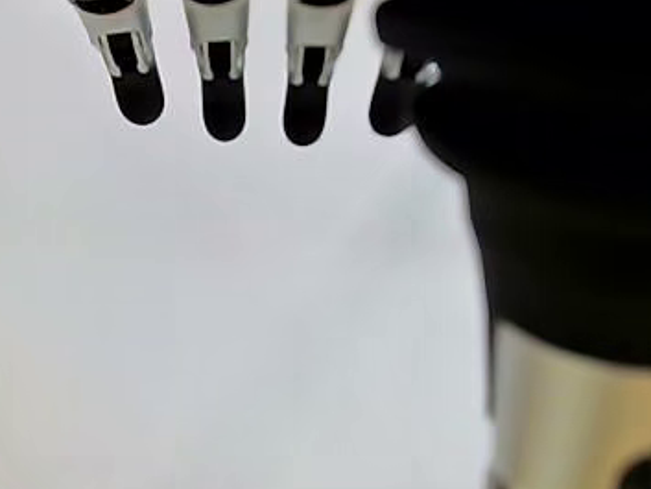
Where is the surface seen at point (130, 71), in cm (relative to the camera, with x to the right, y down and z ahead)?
(-6.3, -5.6, 18.3)

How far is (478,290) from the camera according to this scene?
384 mm

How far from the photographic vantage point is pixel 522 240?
71mm

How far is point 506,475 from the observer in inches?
4.82

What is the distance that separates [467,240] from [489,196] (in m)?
0.34

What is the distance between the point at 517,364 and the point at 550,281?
0.03m

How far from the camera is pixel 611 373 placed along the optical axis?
88 mm

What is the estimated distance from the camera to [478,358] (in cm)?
36.0

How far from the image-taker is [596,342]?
81 millimetres

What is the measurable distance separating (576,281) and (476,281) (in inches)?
12.73

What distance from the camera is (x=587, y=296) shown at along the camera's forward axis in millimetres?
72

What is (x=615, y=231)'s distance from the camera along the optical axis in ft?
0.20

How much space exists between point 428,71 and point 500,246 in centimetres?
6.7

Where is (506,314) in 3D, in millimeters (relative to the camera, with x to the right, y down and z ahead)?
(27, 11, 89)

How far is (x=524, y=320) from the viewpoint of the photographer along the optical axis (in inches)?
3.34

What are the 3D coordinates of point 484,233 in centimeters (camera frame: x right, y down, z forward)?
(2.2, -0.2, 8.0)
